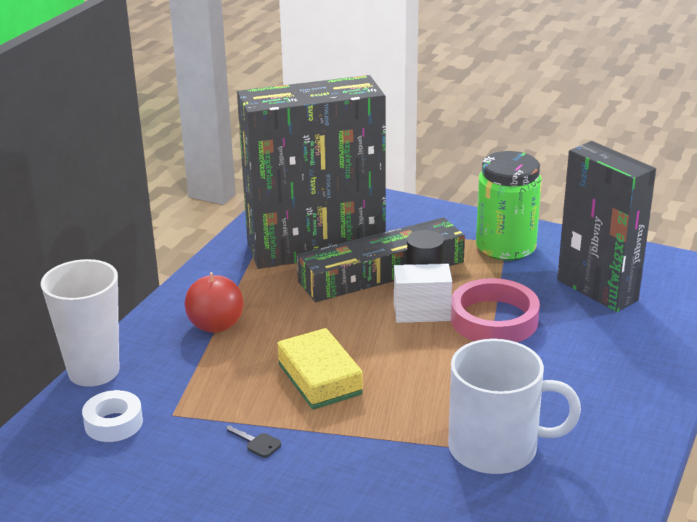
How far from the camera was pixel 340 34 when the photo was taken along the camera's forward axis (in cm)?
266.8

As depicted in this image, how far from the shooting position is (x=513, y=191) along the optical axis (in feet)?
4.474

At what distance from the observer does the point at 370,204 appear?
4.612 feet

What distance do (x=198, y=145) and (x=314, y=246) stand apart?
192.4 centimetres

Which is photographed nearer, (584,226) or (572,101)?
(584,226)

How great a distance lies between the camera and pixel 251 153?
1330mm

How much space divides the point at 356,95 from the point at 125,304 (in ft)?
2.069

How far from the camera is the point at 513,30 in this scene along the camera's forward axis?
4.511 m

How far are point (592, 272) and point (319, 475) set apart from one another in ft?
1.391

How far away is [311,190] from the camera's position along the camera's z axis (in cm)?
137.4

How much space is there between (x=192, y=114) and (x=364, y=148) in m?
1.939

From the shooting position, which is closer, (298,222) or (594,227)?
(594,227)

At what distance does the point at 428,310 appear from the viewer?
1.302 meters

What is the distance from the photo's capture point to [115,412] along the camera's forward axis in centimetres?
118.0

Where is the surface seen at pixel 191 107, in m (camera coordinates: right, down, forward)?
(-0.429, -0.419, 3.224)

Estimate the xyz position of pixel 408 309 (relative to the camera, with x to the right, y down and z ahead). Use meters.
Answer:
(0.066, 0.054, 1.301)

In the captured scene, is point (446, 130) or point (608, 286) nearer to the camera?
point (608, 286)
